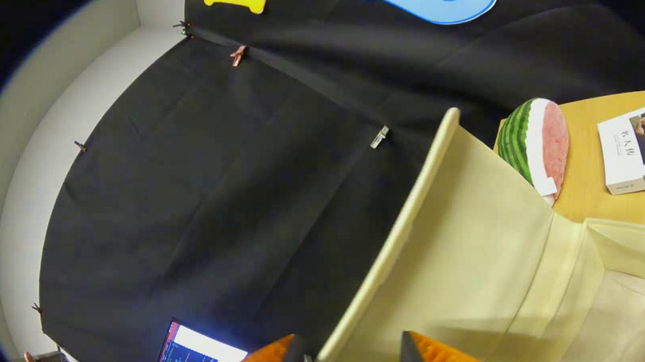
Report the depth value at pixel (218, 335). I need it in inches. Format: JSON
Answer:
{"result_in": 30.1}
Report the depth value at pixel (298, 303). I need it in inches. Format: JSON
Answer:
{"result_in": 33.6}
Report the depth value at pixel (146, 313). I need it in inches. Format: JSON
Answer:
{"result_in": 28.9}
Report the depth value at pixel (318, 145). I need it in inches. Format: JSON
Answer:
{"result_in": 40.6}
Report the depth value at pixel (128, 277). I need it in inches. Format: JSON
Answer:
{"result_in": 30.2}
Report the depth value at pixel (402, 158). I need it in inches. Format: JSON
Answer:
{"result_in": 42.0}
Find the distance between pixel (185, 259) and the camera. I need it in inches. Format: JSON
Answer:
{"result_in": 32.8}
